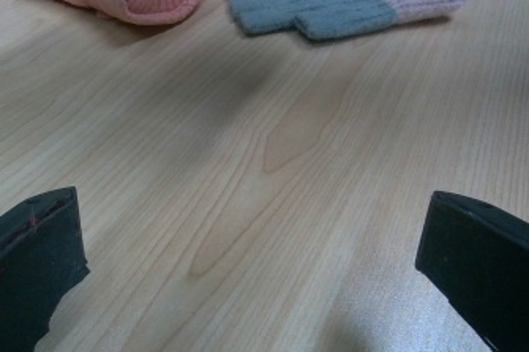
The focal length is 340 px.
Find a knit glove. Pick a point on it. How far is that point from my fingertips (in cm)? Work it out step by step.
Where the fingertips would meet: at (247, 212), depth ≈ 11.4 cm
Knit glove: at (327, 19), depth ≈ 22.7 cm
Forward = object depth - fingertip depth = 22.7 - 11.4 = 11.3 cm
Right of the fingertips ≈ 6.3 cm
Down from the fingertips ≈ -12.1 cm
Distance = √(forward² + right² + down²) = √(11.3² + 6.3² + (-12.1)²) = 17.7 cm
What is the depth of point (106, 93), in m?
0.199
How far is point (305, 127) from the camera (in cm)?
17.5
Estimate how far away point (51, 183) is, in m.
0.156
